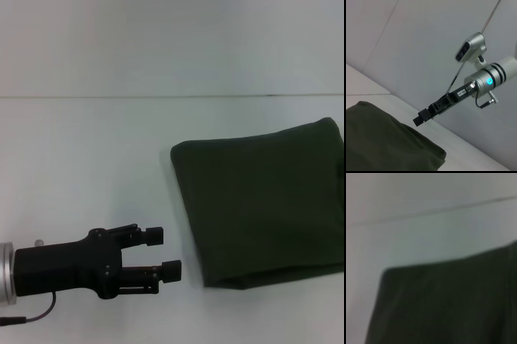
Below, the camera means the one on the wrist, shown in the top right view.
The photo places the blue light at pixel x=489, y=80 at a depth of 20.1 inches.
Looking through the camera, pixel x=393, y=77 is about 37.0 inches away.
In this image, the depth of pixel x=467, y=73 is roughly 33.2 inches.
From the camera's viewpoint, the closer of pixel x=367, y=63 and pixel x=449, y=137 is pixel x=449, y=137.
Ranking pixel x=491, y=154 and pixel x=406, y=25 by depth, the farther comes out as pixel x=406, y=25.
